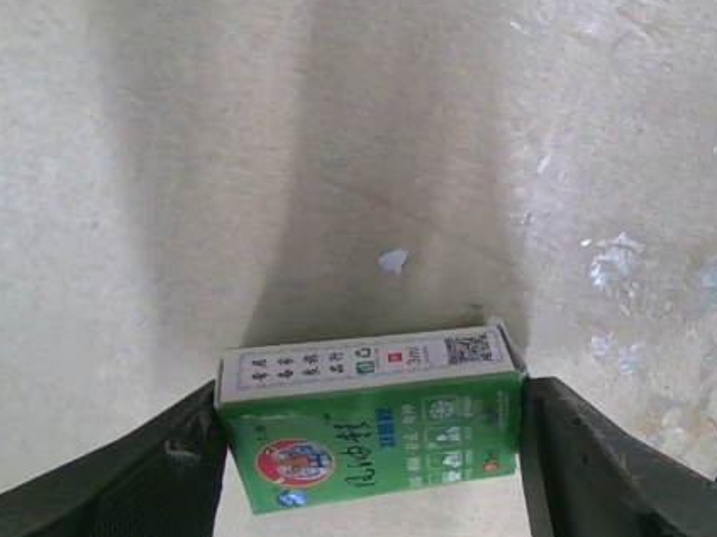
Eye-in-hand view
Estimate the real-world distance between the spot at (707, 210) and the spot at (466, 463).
2.8 inches
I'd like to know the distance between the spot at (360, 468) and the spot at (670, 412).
3.1 inches
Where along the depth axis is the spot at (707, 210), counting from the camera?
5.6 inches
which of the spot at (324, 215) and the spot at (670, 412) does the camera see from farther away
the spot at (670, 412)
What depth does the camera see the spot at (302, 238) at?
5.6 inches
